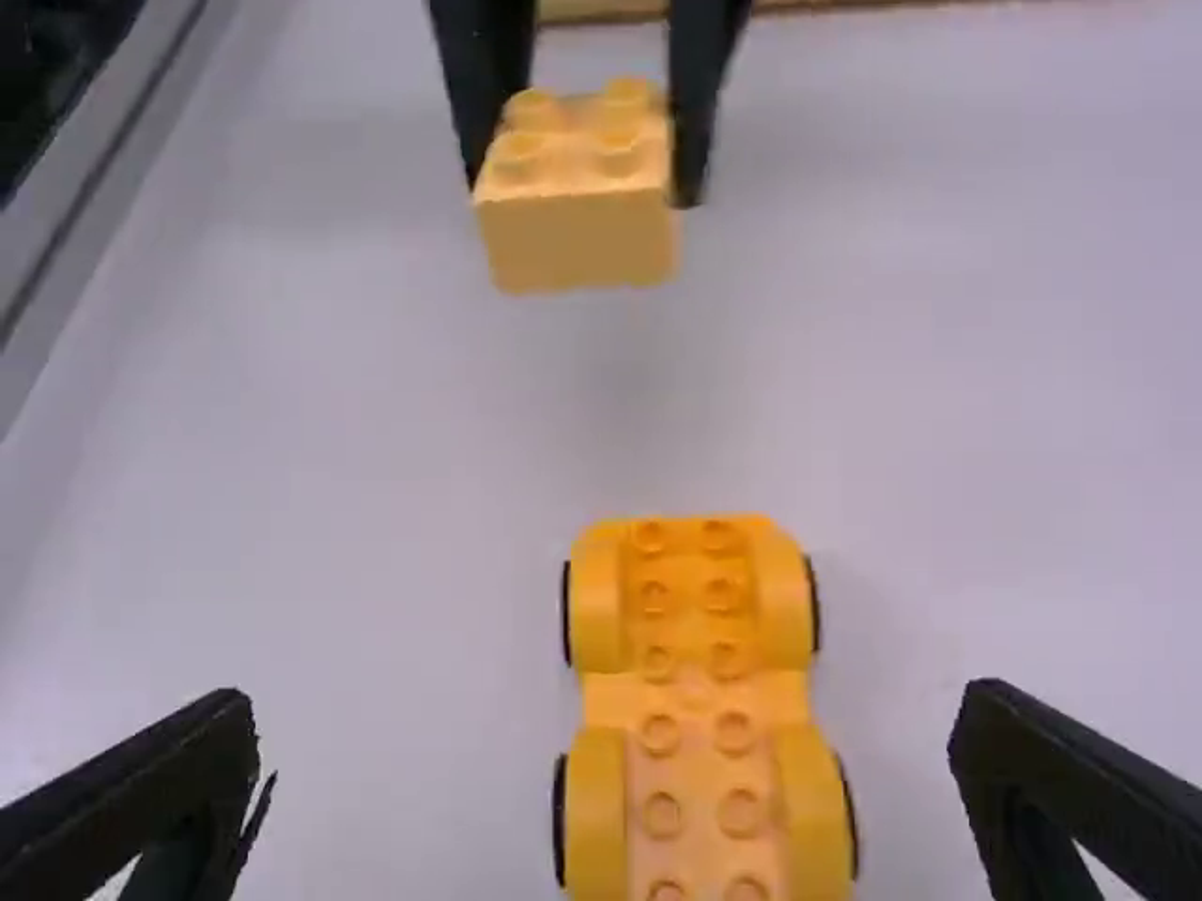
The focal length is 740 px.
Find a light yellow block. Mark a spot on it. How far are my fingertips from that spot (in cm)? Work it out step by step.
Where the fingertips would meet: at (608, 729), depth ≈ 9.5 cm
Light yellow block: at (573, 186), depth ≈ 11.5 cm
Forward = object depth - fingertip depth = 11.5 - 9.5 = 2.0 cm
Right of the fingertips ≈ -0.5 cm
Down from the fingertips ≈ -7.7 cm
Total distance = sqrt(forward^2 + right^2 + down^2) = sqrt(2.0^2 + (-0.5)^2 + (-7.7)^2) = 8.0 cm
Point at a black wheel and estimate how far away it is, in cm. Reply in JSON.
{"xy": [566, 580], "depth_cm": 17.8}
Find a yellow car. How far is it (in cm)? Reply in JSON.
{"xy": [699, 789], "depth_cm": 14.7}
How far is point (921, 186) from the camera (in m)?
0.288
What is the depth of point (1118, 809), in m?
0.066
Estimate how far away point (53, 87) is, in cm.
28.8
